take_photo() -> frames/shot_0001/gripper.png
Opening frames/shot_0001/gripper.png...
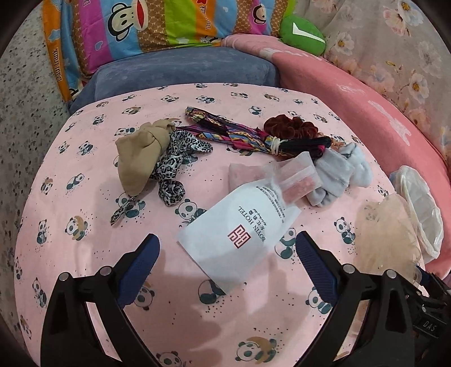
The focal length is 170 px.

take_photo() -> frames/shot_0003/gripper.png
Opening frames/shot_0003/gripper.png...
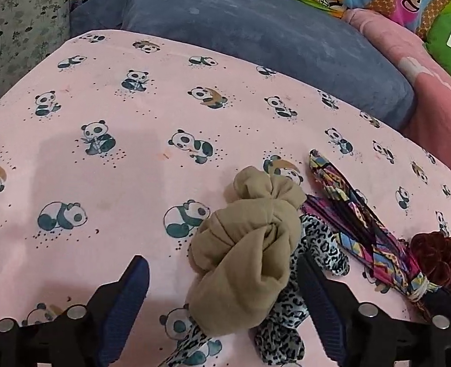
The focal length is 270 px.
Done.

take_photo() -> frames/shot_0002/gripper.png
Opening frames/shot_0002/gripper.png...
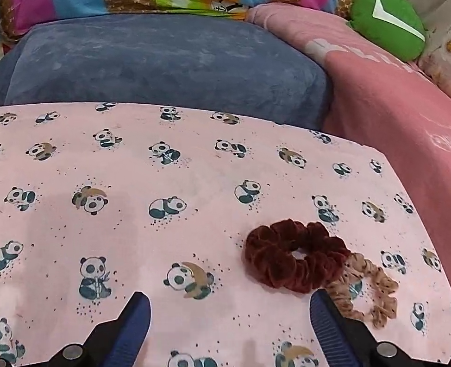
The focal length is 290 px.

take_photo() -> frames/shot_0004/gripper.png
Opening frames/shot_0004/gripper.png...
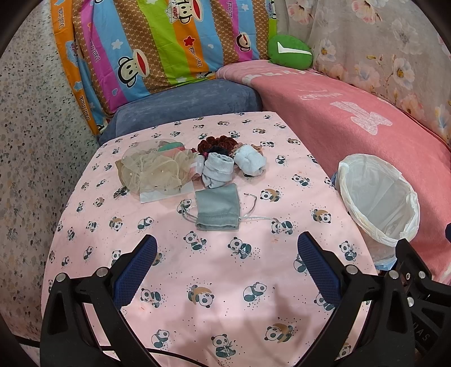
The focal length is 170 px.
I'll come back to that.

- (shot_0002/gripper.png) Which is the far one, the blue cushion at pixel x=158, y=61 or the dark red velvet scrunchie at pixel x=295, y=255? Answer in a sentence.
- The blue cushion is deeper.
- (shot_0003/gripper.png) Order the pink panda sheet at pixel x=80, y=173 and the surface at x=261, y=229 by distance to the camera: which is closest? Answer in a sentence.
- The surface at x=261, y=229 is nearer.
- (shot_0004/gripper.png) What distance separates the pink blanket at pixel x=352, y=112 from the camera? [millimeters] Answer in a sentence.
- The pink blanket at pixel x=352, y=112 sits about 466 mm away.
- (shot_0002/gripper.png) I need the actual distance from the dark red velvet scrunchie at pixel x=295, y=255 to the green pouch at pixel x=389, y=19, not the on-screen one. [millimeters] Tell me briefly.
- 1160 mm
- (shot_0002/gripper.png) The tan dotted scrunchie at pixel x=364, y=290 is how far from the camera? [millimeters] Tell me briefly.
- Around 228 mm.
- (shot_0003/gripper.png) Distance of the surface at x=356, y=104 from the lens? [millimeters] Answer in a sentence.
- The camera is 542 mm from the surface at x=356, y=104.
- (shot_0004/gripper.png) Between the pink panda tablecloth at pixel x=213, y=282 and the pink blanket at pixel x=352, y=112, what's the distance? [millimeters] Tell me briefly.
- Approximately 664 mm.
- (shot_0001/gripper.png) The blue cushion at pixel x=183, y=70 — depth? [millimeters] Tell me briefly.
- 447 mm, roughly.
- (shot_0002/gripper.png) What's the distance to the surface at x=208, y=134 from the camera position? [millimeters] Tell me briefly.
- 332 mm, roughly.
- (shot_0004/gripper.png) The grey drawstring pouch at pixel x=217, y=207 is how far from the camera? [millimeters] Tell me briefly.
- 284 mm or so.
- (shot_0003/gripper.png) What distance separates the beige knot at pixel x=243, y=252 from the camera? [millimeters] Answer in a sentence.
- The beige knot at pixel x=243, y=252 sits about 114 mm away.
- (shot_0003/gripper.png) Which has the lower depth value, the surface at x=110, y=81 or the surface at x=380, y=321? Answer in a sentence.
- It looks like the surface at x=380, y=321 is nearer.
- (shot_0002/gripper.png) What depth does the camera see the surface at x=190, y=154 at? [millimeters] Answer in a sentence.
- It's 299 mm away.
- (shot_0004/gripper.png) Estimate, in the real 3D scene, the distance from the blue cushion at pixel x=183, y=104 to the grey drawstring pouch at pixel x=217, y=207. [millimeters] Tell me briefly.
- About 612 mm, straight-line.
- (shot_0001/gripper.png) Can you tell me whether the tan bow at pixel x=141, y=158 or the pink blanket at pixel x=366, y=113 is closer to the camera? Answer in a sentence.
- That's the tan bow.
